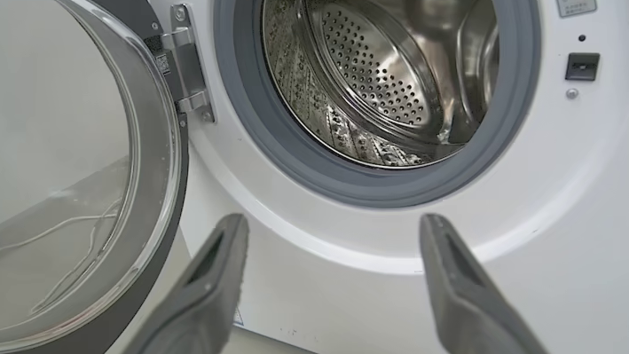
| the spot at 199,150/the spot at 577,302 closer to camera | spot at 577,302 |
| distance camera to the spot at 407,8 (cm) | 76 |
| distance between the spot at 272,118 and the spot at 307,244 (cm) | 17 |
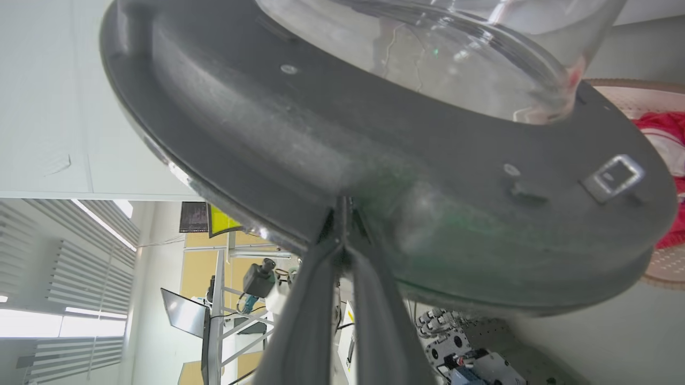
| the spot at 606,76/the spot at 483,352 closer to camera | spot at 606,76 |
| distance camera to the spot at 501,332 (cm) | 59 |
| distance between the spot at 535,328 and the spot at 483,352 (cm) | 13 |
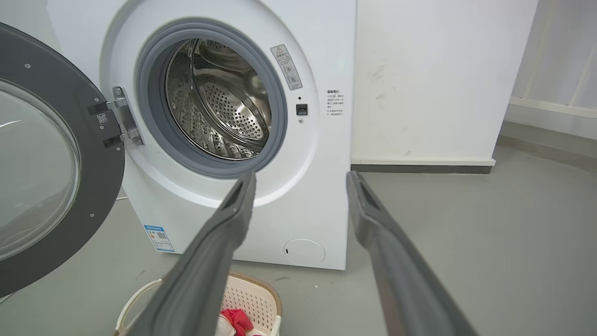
| the spot at 130,291/the spot at 421,162 closer to camera | spot at 130,291 |
| distance camera to the spot at 338,262 (cm) | 63 |
| distance between the spot at 344,282 and the spot at 192,20 (cm) | 71 |
